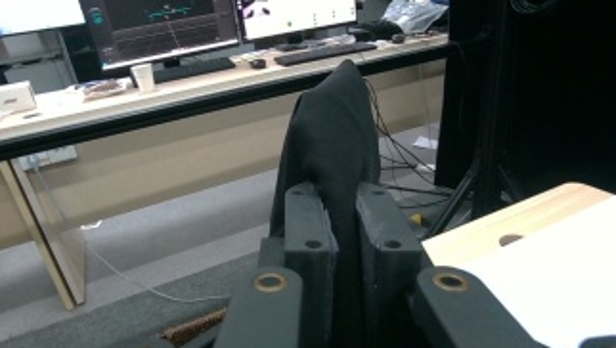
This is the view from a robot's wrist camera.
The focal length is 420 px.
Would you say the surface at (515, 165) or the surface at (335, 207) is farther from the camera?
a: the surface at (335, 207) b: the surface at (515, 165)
b
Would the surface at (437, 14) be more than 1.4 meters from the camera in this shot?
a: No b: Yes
b
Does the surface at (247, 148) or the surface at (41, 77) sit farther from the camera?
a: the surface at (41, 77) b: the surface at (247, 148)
a
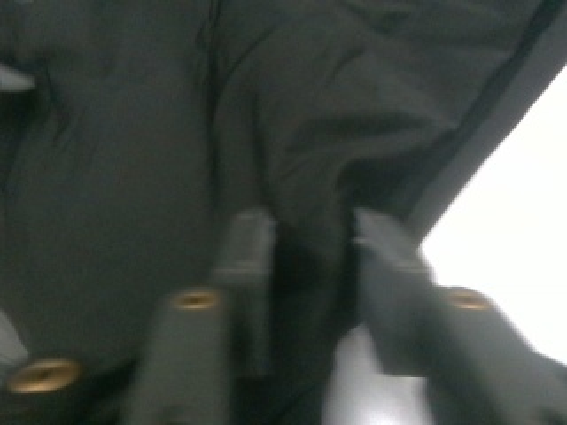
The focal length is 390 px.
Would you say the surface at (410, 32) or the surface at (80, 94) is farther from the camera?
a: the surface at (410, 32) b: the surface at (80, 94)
b
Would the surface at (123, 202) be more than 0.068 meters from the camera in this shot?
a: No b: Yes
b
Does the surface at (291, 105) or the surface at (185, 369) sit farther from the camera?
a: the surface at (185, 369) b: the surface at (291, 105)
b
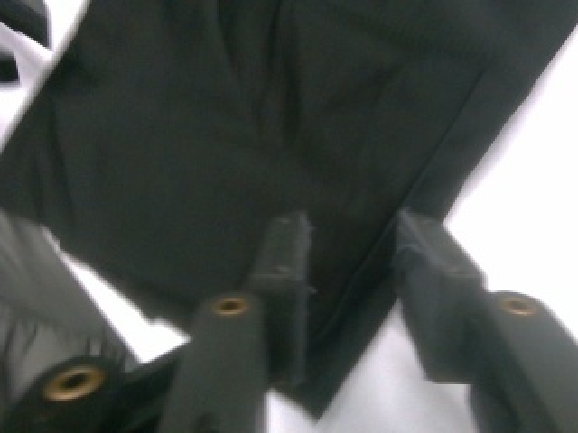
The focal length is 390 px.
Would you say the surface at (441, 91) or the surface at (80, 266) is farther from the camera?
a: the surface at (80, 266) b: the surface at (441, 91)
a
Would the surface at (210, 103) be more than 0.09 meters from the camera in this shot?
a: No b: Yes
b
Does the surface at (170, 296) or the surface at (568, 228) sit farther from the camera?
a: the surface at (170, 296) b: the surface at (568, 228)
a
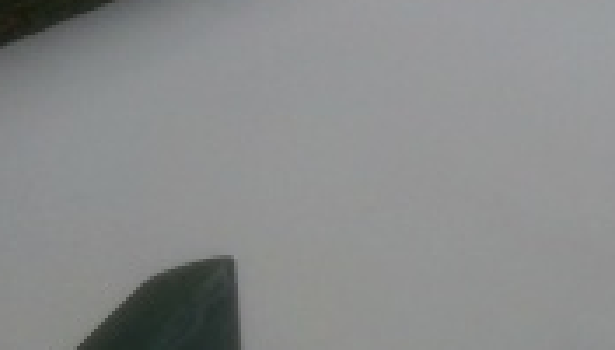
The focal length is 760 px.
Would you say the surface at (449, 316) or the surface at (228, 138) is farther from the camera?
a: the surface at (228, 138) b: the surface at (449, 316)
a
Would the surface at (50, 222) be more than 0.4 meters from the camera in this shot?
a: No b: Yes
a
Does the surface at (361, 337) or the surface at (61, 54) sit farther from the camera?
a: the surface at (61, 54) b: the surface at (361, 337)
a
